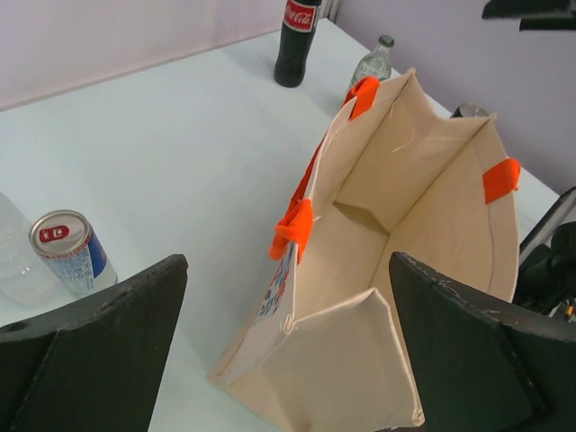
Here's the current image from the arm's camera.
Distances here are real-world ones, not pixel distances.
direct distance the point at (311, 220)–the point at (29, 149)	51.1cm
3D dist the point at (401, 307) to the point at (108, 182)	51.4cm
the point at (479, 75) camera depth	75.8cm
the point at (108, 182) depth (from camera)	52.8cm
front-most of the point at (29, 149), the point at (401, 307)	the point at (401, 307)
